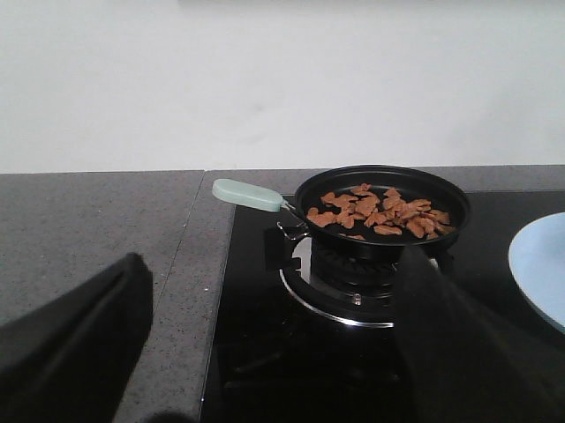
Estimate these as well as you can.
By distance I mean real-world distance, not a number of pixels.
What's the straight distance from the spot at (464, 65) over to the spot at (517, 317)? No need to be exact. 39 cm
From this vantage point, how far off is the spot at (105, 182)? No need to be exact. 67 cm
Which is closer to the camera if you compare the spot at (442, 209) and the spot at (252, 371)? the spot at (252, 371)
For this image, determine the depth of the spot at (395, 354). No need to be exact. 36 cm
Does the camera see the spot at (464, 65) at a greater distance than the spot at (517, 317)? yep
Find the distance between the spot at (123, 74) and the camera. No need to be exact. 63 cm
